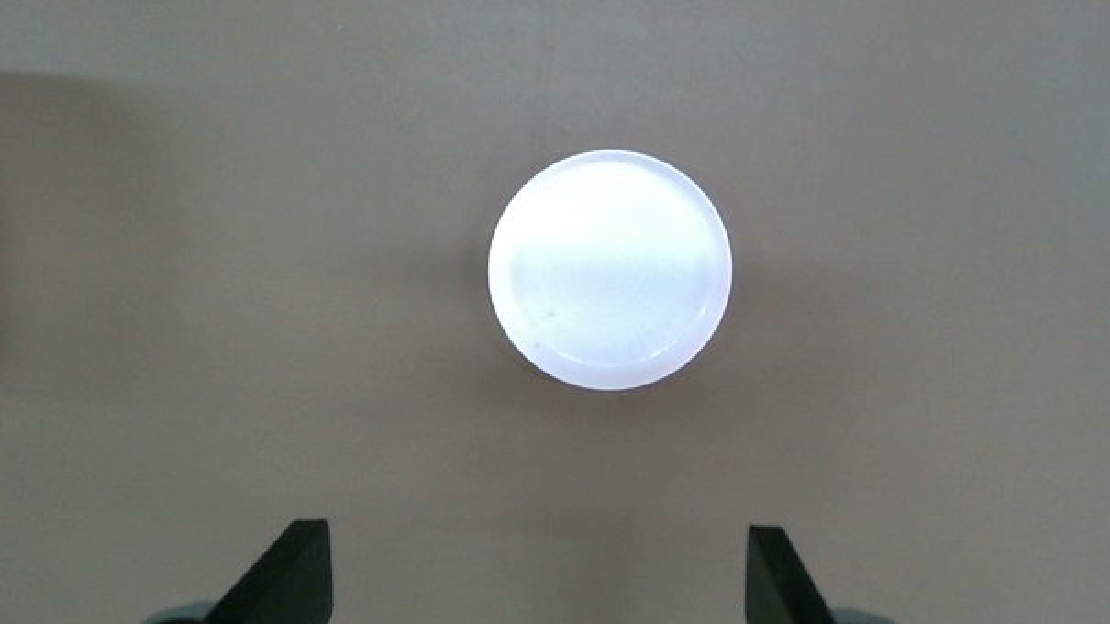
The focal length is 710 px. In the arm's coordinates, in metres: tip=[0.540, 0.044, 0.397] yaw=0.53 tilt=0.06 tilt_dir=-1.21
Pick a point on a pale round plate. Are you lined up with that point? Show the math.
Pale round plate: at (610, 252)
Where the gripper would land: (577, 273)
Gap right in the picture ≈ 0.024 m
Gap up in the picture ≈ 0.016 m
Picture right, in the arm's axes = (cos(yaw), sin(yaw)) = (cos(0.53), sin(0.53)) = (0.863, 0.506)
Picture up, in the arm's axes = (-sin(yaw), cos(yaw)) = (-0.506, 0.863)
Move = gap right × picture right + gap up × picture up = 0.024 × (0.863, 0.506) + 0.016 × (-0.506, 0.863) = (0.013, 0.026) m
New position = tip + move = (0.540, 0.044) + (0.013, 0.026) = (0.553, 0.070) m
Length of the move = √(0.013² + 0.026²) = 0.029 m
Lined up (within 0.02 m)? 0.029 ≥ 0.02, so no
